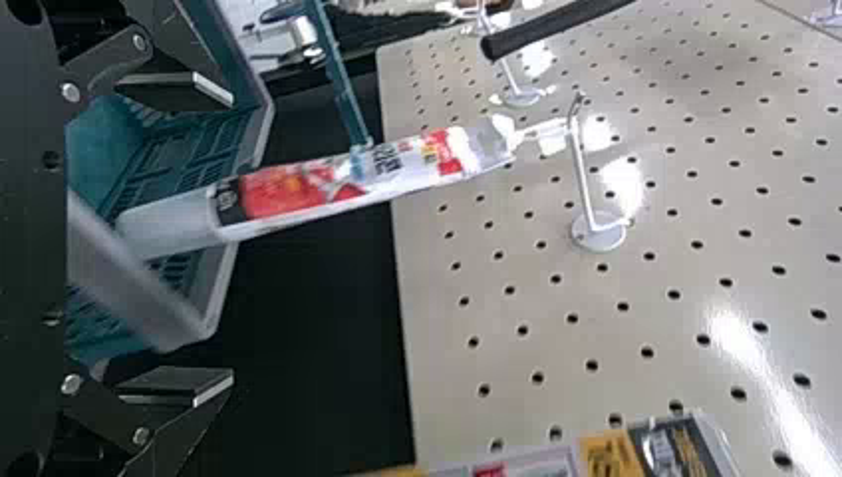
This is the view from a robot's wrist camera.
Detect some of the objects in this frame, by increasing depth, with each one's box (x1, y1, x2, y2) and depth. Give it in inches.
1. white metal hook: [566, 91, 628, 252], 10.8 in
2. teal plastic basket: [66, 95, 252, 364], 17.4 in

